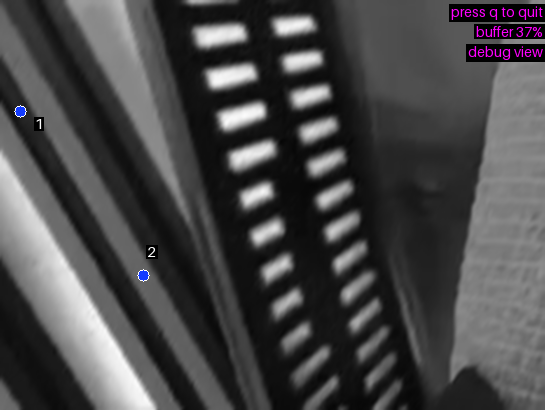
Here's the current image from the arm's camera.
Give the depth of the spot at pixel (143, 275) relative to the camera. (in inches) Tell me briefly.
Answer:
Somewhere near 7.5 inches.
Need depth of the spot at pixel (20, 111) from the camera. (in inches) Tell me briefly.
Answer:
Looks like 7.6 inches.
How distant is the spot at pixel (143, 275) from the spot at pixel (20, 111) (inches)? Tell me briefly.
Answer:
Around 1.8 inches.
